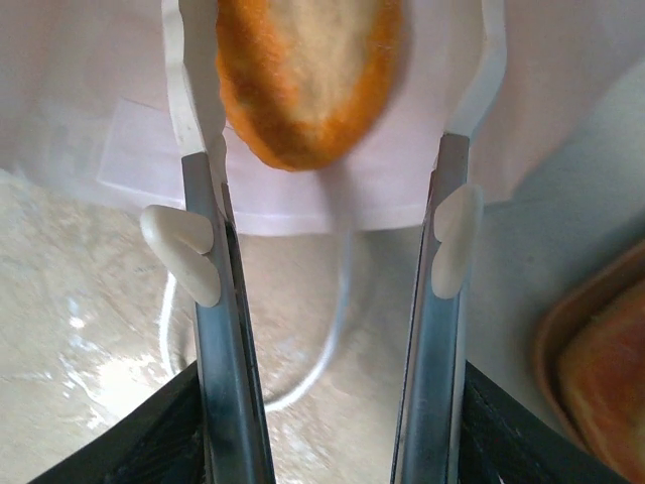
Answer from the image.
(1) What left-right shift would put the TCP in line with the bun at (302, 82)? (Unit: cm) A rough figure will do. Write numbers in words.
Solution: Left one centimetre.
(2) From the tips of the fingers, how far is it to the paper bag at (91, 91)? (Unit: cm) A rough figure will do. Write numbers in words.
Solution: Twenty centimetres.
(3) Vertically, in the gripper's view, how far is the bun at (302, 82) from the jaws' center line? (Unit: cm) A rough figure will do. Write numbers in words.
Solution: Up six centimetres.
